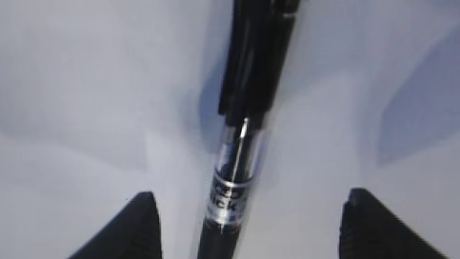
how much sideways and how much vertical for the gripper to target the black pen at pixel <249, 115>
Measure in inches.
0.0 to the right / 0.8 up
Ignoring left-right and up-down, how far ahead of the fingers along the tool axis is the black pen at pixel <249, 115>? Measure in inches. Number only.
0.4
